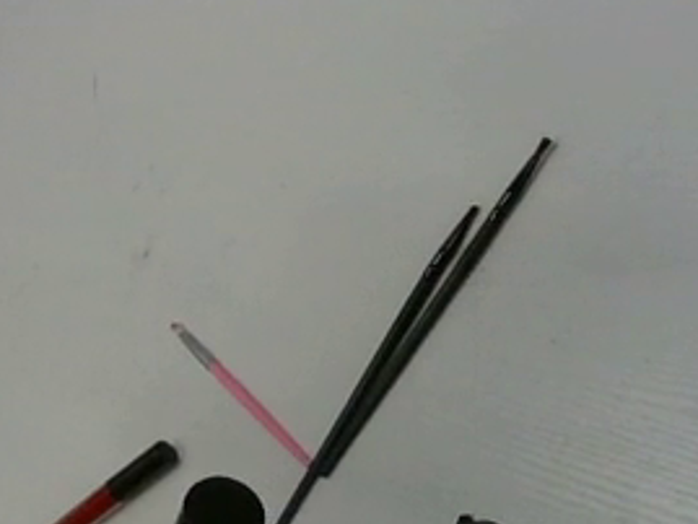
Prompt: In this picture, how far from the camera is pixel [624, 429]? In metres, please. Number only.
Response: 0.369

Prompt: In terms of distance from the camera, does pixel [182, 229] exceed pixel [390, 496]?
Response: yes

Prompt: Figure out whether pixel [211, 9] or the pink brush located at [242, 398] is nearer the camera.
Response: pink brush located at [242, 398]

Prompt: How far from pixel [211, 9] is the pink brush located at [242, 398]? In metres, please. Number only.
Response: 0.229

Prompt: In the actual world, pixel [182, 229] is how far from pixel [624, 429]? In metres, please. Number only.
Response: 0.258

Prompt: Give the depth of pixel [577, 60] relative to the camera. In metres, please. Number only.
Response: 0.431

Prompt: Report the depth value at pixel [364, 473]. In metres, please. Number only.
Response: 0.422

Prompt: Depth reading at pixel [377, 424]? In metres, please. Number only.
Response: 0.426

